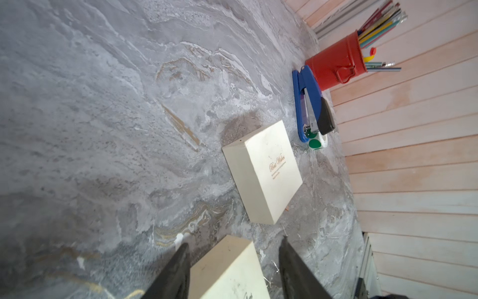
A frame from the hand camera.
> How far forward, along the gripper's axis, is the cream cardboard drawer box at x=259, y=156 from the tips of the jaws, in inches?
Approximately 3.8 in.
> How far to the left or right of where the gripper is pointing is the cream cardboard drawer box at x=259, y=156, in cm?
2.7 cm right.
